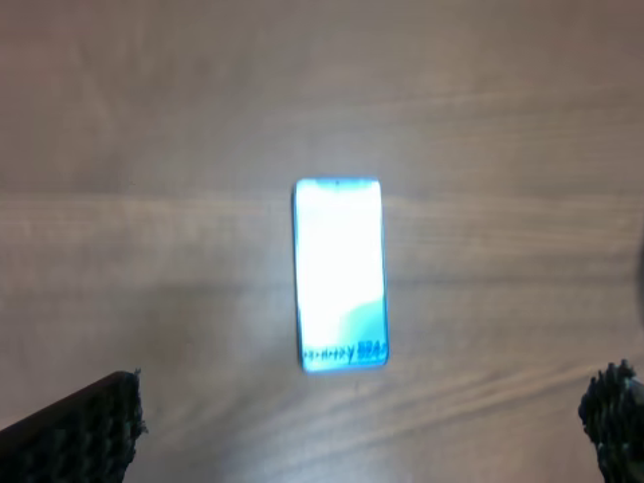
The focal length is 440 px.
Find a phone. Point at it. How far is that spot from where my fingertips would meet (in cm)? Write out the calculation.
Where the fingertips would meet: at (347, 396), depth ≈ 9.5 cm
Phone: at (340, 260), depth ≈ 37.9 cm
Forward = object depth - fingertip depth = 37.9 - 9.5 = 28.4 cm
Right of the fingertips ≈ -0.9 cm
Down from the fingertips ≈ -1.8 cm
Straight-line distance = sqrt(forward^2 + right^2 + down^2) = sqrt(28.4^2 + (-0.9)^2 + (-1.8)^2) = 28.5 cm
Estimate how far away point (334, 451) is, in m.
0.361
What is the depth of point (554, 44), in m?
0.461
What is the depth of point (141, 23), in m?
0.365
